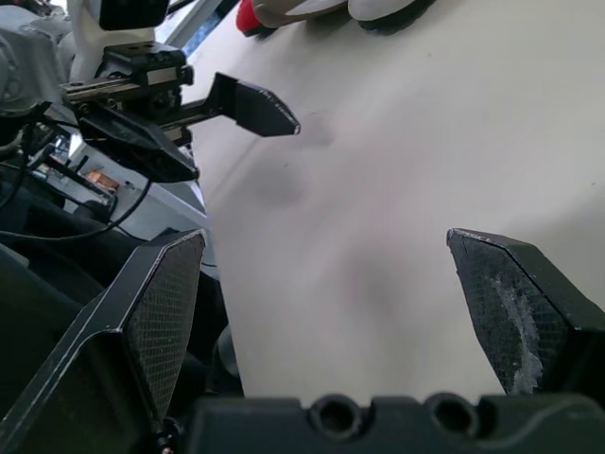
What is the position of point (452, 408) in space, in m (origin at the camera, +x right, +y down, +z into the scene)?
(0.022, 0.026, 0.053)

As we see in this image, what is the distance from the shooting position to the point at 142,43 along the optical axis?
21.8cm

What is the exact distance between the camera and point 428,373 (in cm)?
12.2

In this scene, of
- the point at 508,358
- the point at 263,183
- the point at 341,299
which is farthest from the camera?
the point at 263,183

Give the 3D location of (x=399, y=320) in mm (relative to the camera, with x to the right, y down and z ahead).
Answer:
(37, 35, 139)

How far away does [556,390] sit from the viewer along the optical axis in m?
0.064

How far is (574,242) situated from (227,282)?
0.170 metres

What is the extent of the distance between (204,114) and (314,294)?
150 millimetres

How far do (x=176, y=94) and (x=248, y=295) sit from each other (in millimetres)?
129

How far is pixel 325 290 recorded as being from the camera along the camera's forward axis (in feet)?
0.555

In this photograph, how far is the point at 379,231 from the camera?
6.58 inches

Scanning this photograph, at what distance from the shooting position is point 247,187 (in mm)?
263

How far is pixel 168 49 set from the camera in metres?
0.212

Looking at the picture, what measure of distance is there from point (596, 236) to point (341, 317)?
93mm

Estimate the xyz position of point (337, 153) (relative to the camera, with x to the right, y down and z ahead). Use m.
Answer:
(0.022, -0.043, 0.216)

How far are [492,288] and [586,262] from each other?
2.12 inches

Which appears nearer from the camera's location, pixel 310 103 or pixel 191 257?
pixel 191 257

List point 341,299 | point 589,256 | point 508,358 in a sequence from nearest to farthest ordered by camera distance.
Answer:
1. point 508,358
2. point 589,256
3. point 341,299

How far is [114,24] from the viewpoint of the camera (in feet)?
0.661

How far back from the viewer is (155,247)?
0.266ft

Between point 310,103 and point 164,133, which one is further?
point 310,103

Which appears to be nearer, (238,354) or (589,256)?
(589,256)

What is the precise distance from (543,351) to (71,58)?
285 mm
